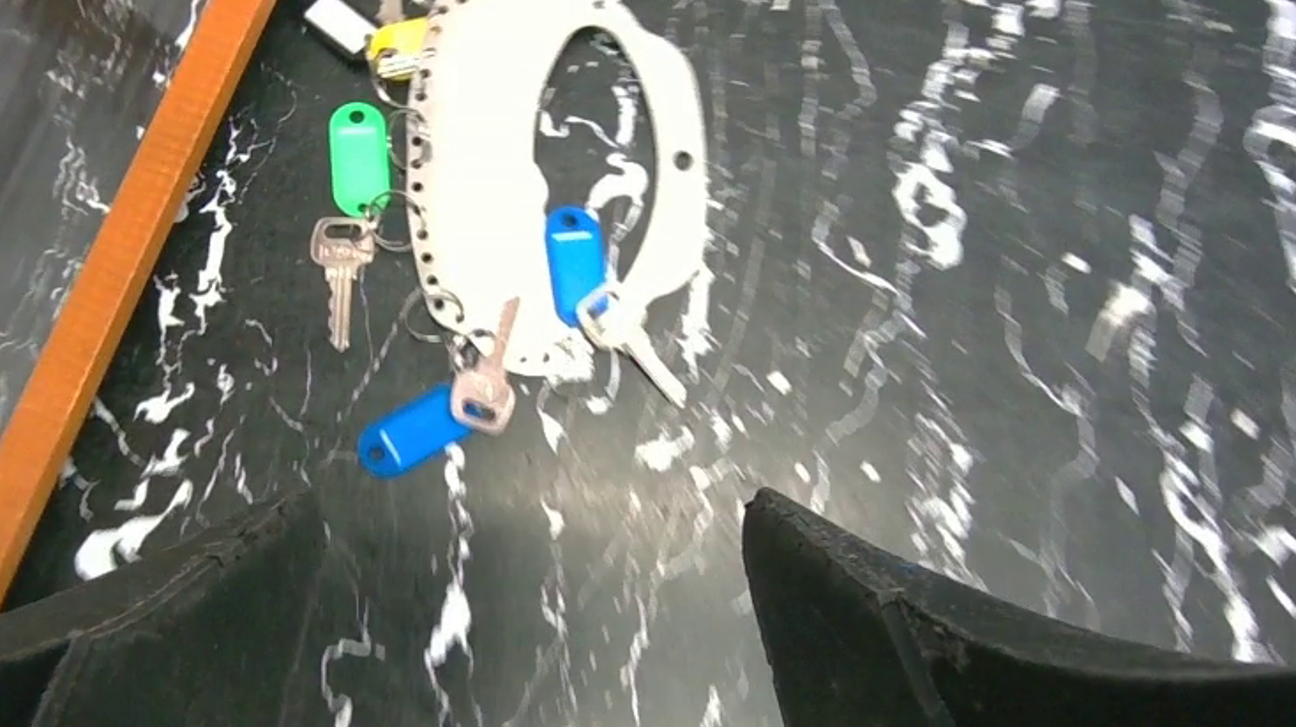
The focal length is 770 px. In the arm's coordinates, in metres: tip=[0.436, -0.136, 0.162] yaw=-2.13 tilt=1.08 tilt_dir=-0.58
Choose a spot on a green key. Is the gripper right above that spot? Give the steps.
Green key: at (355, 124)
Spot straight below the gripper: (518, 535)
Offset right in the image ≈ -0.067 m
Offset up in the image ≈ 0.162 m
Image right, in the arm's axes = (cos(yaw), sin(yaw)) = (cos(-2.13), sin(-2.13)) = (-0.531, -0.848)
Image up, in the arm's axes = (-sin(yaw), cos(yaw)) = (0.848, -0.531)
Move = offset right × image right + offset up × image up = -0.067 × (-0.531, -0.848) + 0.162 × (0.848, -0.531) = (0.173, -0.029) m
New position = tip + move = (0.436, -0.136) + (0.173, -0.029) = (0.609, -0.165) m
Distance to move = √(0.173² + (-0.029)²) = 0.175 m
Lined up (within 0.02 m)? 0.175 ≥ 0.02, so no
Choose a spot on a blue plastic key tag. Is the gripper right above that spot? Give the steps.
Blue plastic key tag: at (408, 436)
Spot straight below the gripper: (518, 535)
Offset right in the image ≈ -0.041 m
Offset up in the image ≈ 0.035 m
Image right, in the arm's axes = (cos(yaw), sin(yaw)) = (cos(-2.13), sin(-2.13)) = (-0.531, -0.848)
Image up, in the arm's axes = (-sin(yaw), cos(yaw)) = (0.848, -0.531)
Move = offset right × image right + offset up × image up = -0.041 × (-0.531, -0.848) + 0.035 × (0.848, -0.531) = (0.051, 0.016) m
New position = tip + move = (0.436, -0.136) + (0.051, 0.016) = (0.487, -0.120) m
Distance to move = √(0.051² + 0.016²) = 0.053 m
Lined up (within 0.02 m)? 0.053 ≥ 0.02, so no
